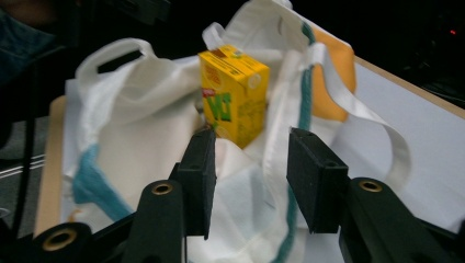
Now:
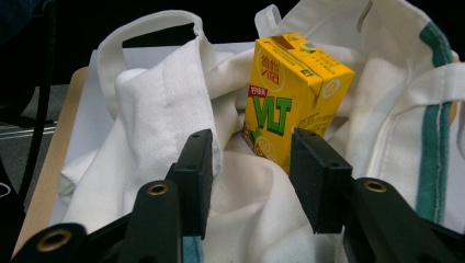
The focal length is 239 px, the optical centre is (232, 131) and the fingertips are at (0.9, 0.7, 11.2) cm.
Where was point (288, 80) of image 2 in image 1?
[224, 80]
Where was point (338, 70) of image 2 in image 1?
[257, 68]
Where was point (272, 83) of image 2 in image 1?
[216, 84]
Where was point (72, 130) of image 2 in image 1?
[63, 149]
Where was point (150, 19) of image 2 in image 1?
[112, 46]
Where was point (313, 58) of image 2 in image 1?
[240, 62]
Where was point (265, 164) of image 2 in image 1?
[222, 141]
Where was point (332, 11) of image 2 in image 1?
[259, 22]
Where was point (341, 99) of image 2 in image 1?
[266, 87]
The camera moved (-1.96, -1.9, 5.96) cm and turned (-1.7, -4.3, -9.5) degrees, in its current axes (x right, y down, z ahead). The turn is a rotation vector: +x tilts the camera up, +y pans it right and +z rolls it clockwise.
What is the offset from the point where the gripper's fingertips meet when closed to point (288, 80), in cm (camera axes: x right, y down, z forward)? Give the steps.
Match in image 1: (224, 80)
Lens distortion: small
With the camera's turn undone = (224, 80) rotated by (1.7, 4.3, 9.5) degrees = (251, 73)
Disparity in x = 251 - 288 = -37 px
Pixels from centre = 251 - 232 = 19 px
Depth = (focal length · move right - pixels from centre · move ahead) / disparity = (239 · (-1.96) - 19 · 5.96) / (-37) = (-468.44 - 113.24) / (-37) = -581.68 / (-37) = 15.7 cm
Right of the camera = (x - centre x) · depth / focal length = (288 - 232) · 15.7 / 239 = 3.7 cm
Down from the camera = (y - centre y) · depth / focal length = (80 - 131) · 15.7 / 239 = -3.4 cm
From the fingertips = (right, down, depth) - fingertips = (3.7, -3.4, 15.7) - (0.9, 0.7, 11.2) = (2.8, -4.1, 4.5) cm
Between the fingers? no
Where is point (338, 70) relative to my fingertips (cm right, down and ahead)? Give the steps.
Match in image 1: (257, 68)
Lens distortion: small
With the camera's turn undone = (257, 68) rotated by (1.7, 4.3, 9.5) degrees = (286, 66)
Disparity in x = 286 - 338 = -52 px
Pixels from centre = 286 - 232 = 54 px
Depth = (focal length · move right - pixels from centre · move ahead) / disparity = (239 · (-1.96) - 54 · 5.96) / (-52) = (-468.44 - 321.84) / (-52) = -790.28 / (-52) = 15.2 cm
Right of the camera = (x - centre x) · depth / focal length = (338 - 232) · 15.2 / 239 = 6.7 cm
Down from the camera = (y - centre y) · depth / focal length = (70 - 131) · 15.2 / 239 = -3.9 cm
From the fingertips = (right, down, depth) - fingertips = (6.7, -3.9, 15.2) - (0.9, 0.7, 11.2) = (5.8, -4.6, 4.0) cm
Between the fingers? no
